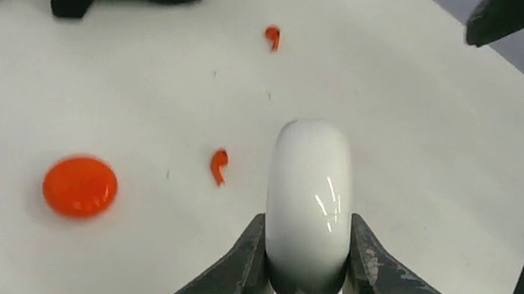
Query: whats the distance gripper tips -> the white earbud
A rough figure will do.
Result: around 5 cm
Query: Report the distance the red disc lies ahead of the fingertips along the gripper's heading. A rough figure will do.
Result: around 11 cm
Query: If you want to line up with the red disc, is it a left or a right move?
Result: left
